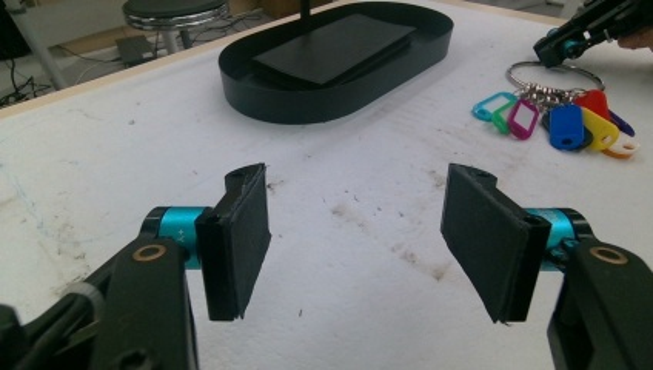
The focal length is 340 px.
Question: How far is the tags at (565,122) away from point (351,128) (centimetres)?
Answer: 16.8 cm

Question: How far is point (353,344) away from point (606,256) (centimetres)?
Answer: 11.1 cm

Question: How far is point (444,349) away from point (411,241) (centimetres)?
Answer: 6.0 cm

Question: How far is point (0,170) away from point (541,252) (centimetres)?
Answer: 33.4 cm

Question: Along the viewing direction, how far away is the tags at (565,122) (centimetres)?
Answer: 26.1 cm

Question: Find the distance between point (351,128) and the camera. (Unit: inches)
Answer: 11.0 in

